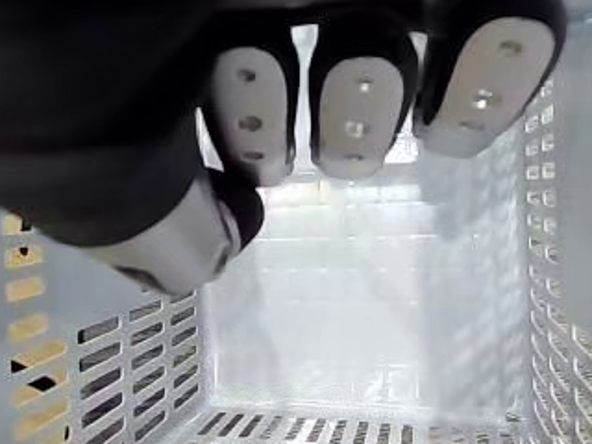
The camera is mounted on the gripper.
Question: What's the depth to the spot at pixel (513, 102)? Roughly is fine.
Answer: 3 in

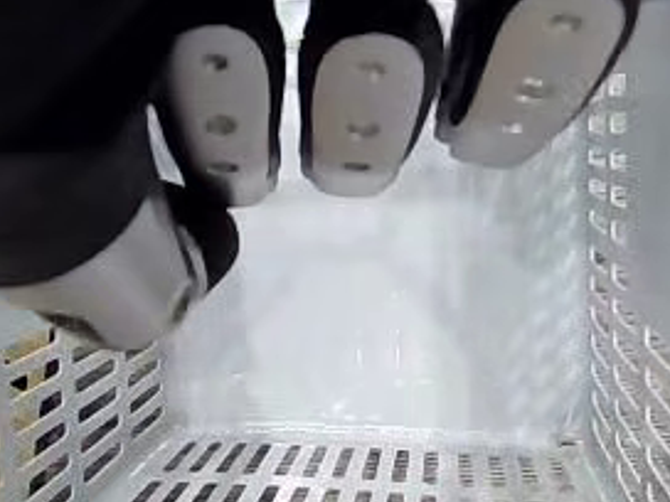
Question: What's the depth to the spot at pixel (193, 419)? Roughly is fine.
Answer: 16 in

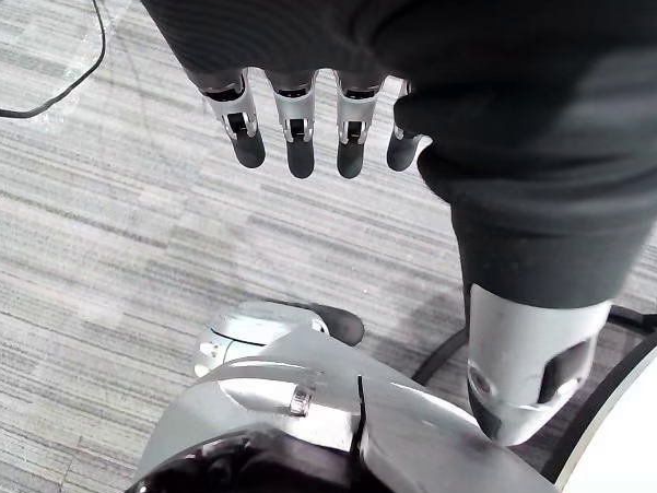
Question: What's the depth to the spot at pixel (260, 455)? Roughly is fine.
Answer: 4 in

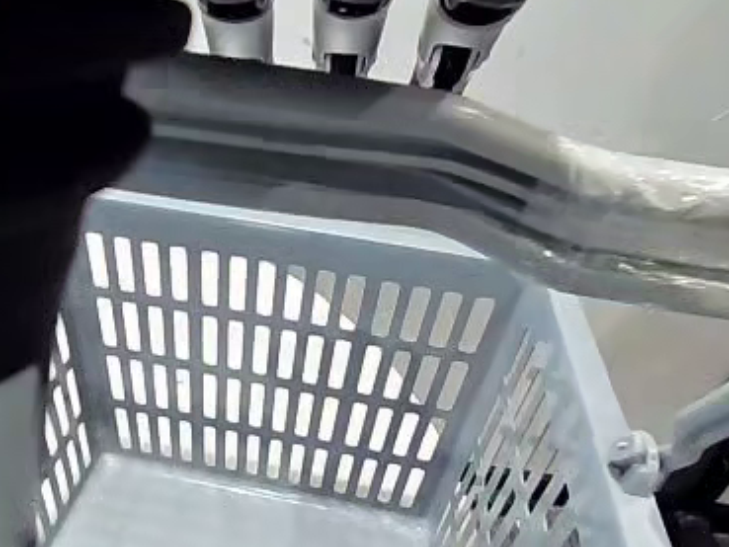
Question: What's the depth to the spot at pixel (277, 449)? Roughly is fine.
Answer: 15 in

